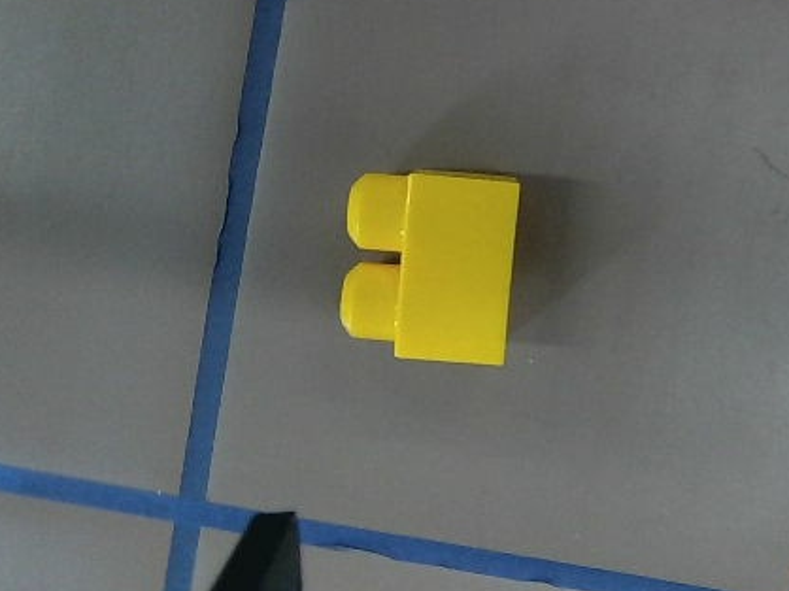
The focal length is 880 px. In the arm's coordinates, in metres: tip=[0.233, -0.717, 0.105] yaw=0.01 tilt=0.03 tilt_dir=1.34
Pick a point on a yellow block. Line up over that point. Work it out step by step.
Yellow block: pixel (438, 303)
Going straight down, the gripper lands at: (542, 350)
Gap right in the picture ≈ -0.033 m
Gap up in the picture ≈ 0.020 m
Picture right, in the arm's axes = (cos(yaw), sin(yaw)) = (cos(0.01), sin(0.01)) = (1.000, 0.010)
Picture up, in the arm's axes = (-sin(yaw), cos(yaw)) = (-0.010, 1.000)
Move = gap right × picture right + gap up × picture up = -0.033 × (1.000, 0.010) + 0.020 × (-0.010, 1.000) = (-0.033, 0.020) m
Target = tip + move = (0.233, -0.717) + (-0.033, 0.020) = (0.200, -0.697) m
Length of the move = √((-0.033)² + 0.020²) = 0.039 m
Lined up to begin with (within 0.02 m)? 0.039 ≥ 0.02, so no
